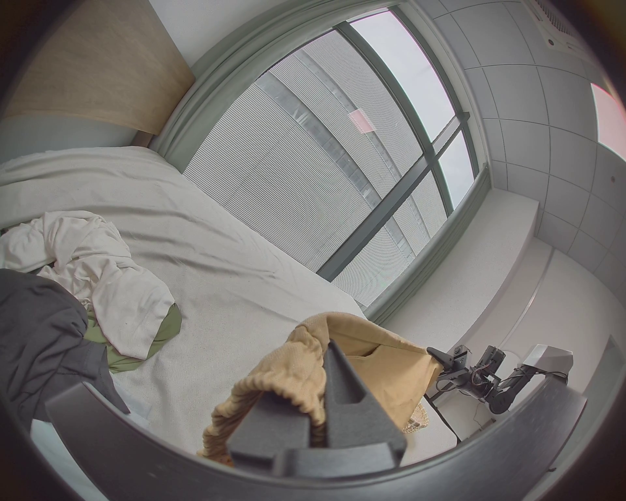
distance camera to the surface at [391, 148]	4.1 ft.
farthest of the surface at [386, 314] and the surface at [308, 220]	The surface at [386, 314].
spatial distance the surface at [443, 323] to the surface at [391, 148]	5.9 ft.
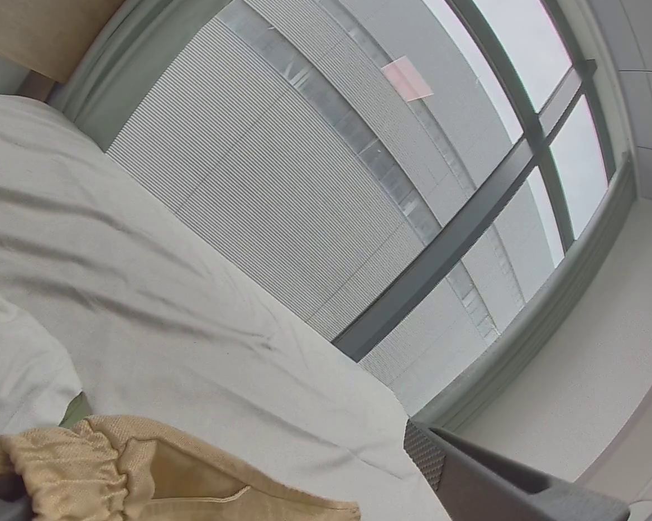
distance camera to the surface at [322, 132]	3.6 ft.
farthest of the surface at [156, 280] and the surface at [498, 155]	The surface at [498, 155].
spatial distance the surface at [307, 365] to the surface at [70, 205]	2.1 ft.
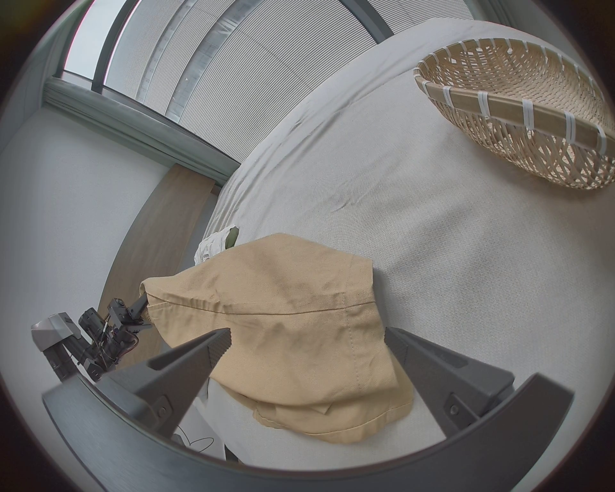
distance camera to the surface at [224, 266]	0.7 ft.
farthest of the surface at [164, 301] and the surface at [306, 161]	The surface at [306, 161].
spatial distance the surface at [175, 244] to the surface at [306, 161]	3.3 ft.
